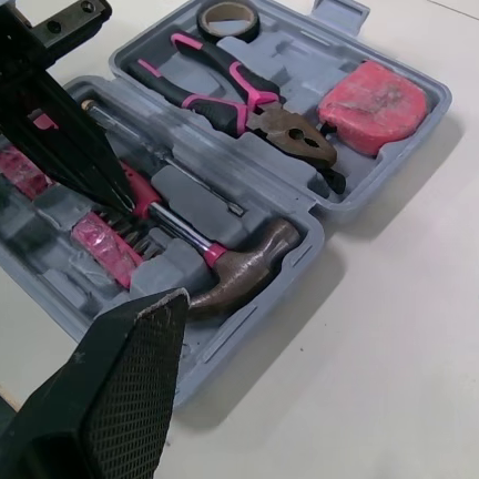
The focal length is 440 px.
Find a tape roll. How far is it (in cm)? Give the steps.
Location: (223, 19)
Edge pixels: (196, 21), (260, 21)
Size in pixels = 260 - 196 = 64 px
Actual size ≈ 4.5 cm
Depth = focal length × actual size / size in pixels = 440 × 4.5 / 64 = 30.9 cm
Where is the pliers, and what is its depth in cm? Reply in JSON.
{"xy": [262, 116], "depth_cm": 26.1}
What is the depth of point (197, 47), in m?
0.291
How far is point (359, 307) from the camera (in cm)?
22.1
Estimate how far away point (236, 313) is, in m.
0.203
